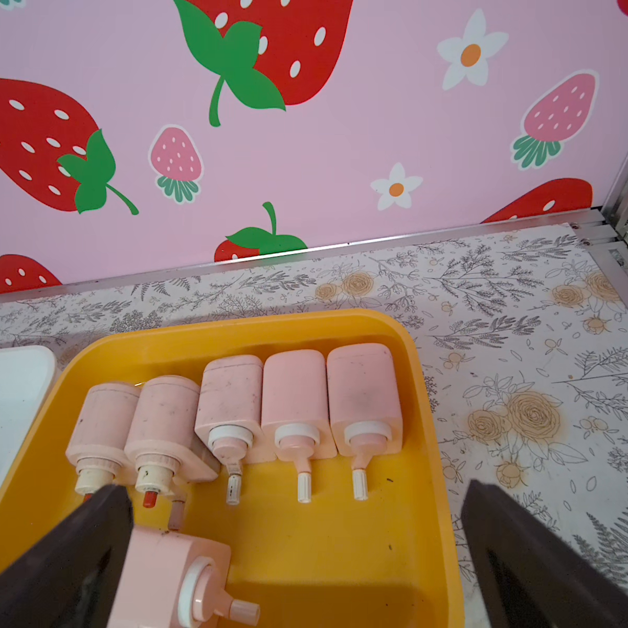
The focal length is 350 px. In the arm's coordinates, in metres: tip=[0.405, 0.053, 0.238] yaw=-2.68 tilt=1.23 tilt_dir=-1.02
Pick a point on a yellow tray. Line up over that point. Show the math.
Yellow tray: at (337, 561)
Spot straight below the gripper: (364, 608)
Gap right in the picture ≈ -0.017 m
Gap up in the picture ≈ 0.027 m
Picture right, in the arm's axes = (cos(yaw), sin(yaw)) = (cos(-2.68), sin(-2.68)) = (-0.895, -0.445)
Picture up, in the arm's axes = (-sin(yaw), cos(yaw)) = (0.445, -0.895)
Move = gap right × picture right + gap up × picture up = -0.017 × (-0.895, -0.445) + 0.027 × (0.445, -0.895) = (0.027, -0.017) m
New position = tip + move = (0.405, 0.053) + (0.027, -0.017) = (0.432, 0.036) m
Distance to move = √(0.027² + (-0.017)²) = 0.032 m
Lined up before moving (within 0.02 m)? 0.032 ≥ 0.02, so no
